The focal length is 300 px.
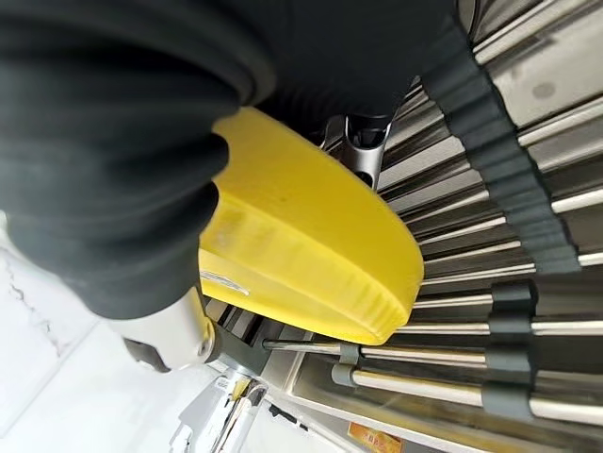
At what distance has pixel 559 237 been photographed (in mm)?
121

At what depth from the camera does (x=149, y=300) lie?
0.239 feet

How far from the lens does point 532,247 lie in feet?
0.42

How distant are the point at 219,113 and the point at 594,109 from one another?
12.8 cm

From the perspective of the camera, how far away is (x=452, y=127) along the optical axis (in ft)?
0.38

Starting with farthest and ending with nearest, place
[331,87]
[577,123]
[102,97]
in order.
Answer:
[577,123] > [331,87] > [102,97]

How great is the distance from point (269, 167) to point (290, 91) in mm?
21

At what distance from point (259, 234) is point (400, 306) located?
63mm

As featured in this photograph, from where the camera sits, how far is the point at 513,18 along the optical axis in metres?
0.10

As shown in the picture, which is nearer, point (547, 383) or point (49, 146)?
point (49, 146)

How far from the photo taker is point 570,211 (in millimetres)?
123

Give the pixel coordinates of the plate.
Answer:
(311, 264)

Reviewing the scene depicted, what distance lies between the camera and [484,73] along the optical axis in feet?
0.35

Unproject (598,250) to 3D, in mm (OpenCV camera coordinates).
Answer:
(125, 3, 118)

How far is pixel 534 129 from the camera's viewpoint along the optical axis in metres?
0.12

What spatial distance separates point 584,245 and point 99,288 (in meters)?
0.17

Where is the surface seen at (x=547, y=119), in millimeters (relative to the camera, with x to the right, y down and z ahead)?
(101, -47, 114)

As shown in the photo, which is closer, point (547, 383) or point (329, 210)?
point (329, 210)
